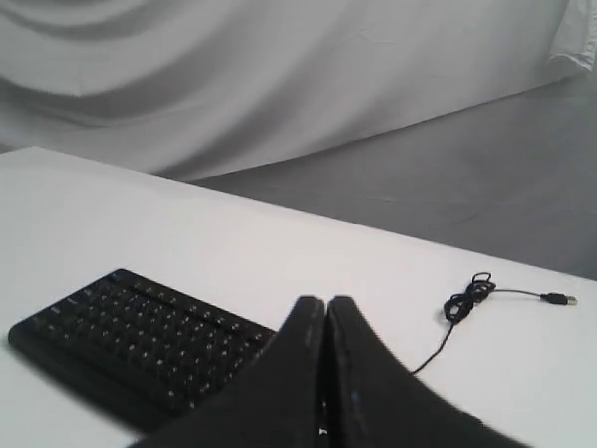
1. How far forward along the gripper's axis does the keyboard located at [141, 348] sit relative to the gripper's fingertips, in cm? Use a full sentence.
The fingertips would draw even with the keyboard after a forward move of 29.6 cm.
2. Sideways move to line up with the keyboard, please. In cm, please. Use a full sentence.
The arm's lateral step to align the jaws with the keyboard is 16.6 cm left.
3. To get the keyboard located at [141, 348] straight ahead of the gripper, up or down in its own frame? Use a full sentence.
For pointing at the keyboard located at [141, 348], the required vertical shift in gripper coordinates is down.
